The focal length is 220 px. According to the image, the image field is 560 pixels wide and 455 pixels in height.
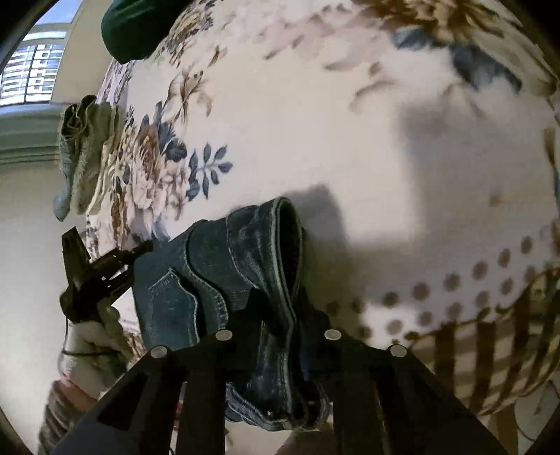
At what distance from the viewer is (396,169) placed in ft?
0.338

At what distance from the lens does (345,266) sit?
0.124 m

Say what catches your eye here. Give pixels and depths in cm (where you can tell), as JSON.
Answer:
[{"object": "floral blanket", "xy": [350, 122], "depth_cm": 11.5}, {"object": "dark blue jeans", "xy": [196, 280]}]

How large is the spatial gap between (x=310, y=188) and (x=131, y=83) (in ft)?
1.900

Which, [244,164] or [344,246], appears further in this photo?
[244,164]

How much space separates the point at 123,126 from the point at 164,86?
0.212 meters

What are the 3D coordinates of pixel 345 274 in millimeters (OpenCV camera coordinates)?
(39, 24, 125)

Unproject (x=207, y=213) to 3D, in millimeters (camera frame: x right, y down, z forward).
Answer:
(-68, -20, 191)

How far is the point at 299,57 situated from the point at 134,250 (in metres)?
0.308

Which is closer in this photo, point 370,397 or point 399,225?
point 370,397

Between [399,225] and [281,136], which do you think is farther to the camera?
[281,136]

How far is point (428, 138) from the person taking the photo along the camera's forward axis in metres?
0.090

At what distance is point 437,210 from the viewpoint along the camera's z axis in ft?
0.303

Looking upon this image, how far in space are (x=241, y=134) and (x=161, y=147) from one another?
154 millimetres

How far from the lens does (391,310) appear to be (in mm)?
109

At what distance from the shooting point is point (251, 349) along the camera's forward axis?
74 millimetres

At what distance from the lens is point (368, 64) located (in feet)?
0.330

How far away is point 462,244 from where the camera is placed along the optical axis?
0.085 metres
